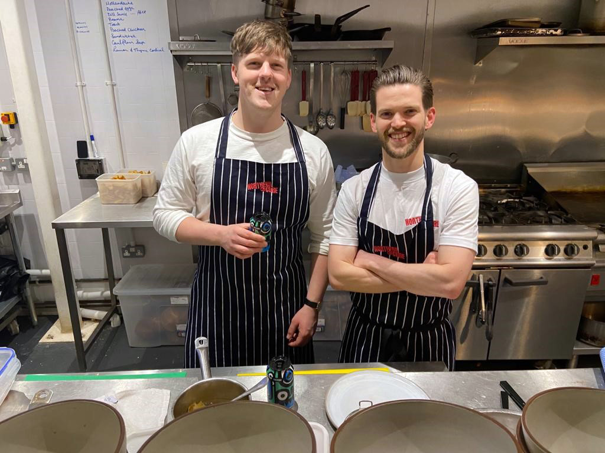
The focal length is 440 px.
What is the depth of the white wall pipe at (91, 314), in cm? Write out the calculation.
Edge pixels: (79, 310), (106, 314)
Physical span ≈ 19.9 cm
Span in the image = √((106 − 79)² + (314 − 310)²) = 27 px
Depth = focal length × physical span / span in the image = 440 × 19.9 / 27 = 324.3 cm
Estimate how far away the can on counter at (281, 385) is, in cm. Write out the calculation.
Edge pixels: (281, 356), (283, 406)
Physical span ≈ 10.4 cm
Span in the image = √((283 − 281)² + (406 − 356)²) = 50 px
Depth = focal length × physical span / span in the image = 440 × 10.4 / 50 = 91.5 cm
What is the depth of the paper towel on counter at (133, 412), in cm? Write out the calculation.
Edge pixels: (97, 400), (169, 390)
Physical span ≈ 15.9 cm
Span in the image = √((169 − 97)² + (400 − 390)²) = 73 px
Depth = focal length × physical span / span in the image = 440 × 15.9 / 73 = 95.8 cm
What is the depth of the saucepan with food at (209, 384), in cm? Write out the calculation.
Edge pixels: (173, 419), (226, 378)
Physical span ≈ 14.1 cm
Span in the image = √((226 − 173)² + (419 − 378)²) = 67 px
Depth = focal length × physical span / span in the image = 440 × 14.1 / 67 = 92.6 cm
